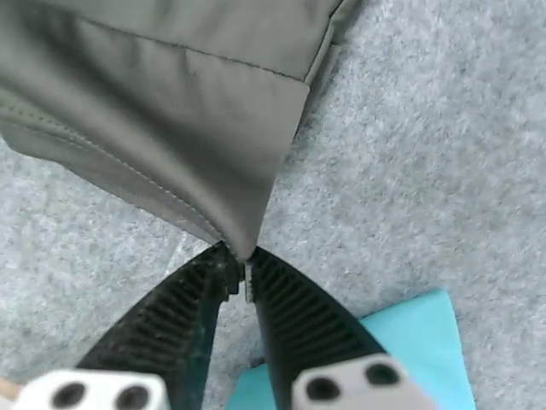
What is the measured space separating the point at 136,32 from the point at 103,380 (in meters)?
0.13

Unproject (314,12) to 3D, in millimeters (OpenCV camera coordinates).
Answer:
(18, -75, 156)

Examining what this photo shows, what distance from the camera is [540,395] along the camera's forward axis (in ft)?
0.85

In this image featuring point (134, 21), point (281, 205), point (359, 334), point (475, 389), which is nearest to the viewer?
point (359, 334)

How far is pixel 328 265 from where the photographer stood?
0.667ft

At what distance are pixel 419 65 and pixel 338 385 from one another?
15.0 cm

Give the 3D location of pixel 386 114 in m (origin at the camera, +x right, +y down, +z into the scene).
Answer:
(0.055, -0.040, 0.181)

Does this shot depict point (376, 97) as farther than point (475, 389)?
No

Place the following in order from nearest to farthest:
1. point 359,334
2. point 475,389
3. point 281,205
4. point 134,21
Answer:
1. point 359,334
2. point 134,21
3. point 281,205
4. point 475,389

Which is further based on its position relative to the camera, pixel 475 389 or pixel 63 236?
pixel 475 389

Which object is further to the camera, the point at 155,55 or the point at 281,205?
the point at 281,205

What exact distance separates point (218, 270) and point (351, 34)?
11.7 cm

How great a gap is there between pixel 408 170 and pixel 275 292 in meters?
0.11

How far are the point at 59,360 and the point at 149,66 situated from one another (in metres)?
0.14

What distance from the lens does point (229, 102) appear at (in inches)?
6.28

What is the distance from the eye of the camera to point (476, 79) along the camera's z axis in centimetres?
18.1

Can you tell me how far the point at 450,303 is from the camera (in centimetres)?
21.1

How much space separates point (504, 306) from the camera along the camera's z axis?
23.0 cm

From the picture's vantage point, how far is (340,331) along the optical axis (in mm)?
93

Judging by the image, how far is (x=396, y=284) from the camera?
0.699ft

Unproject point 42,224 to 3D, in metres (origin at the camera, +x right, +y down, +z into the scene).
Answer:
(-0.099, 0.011, 0.170)

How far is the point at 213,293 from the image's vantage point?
11.1cm
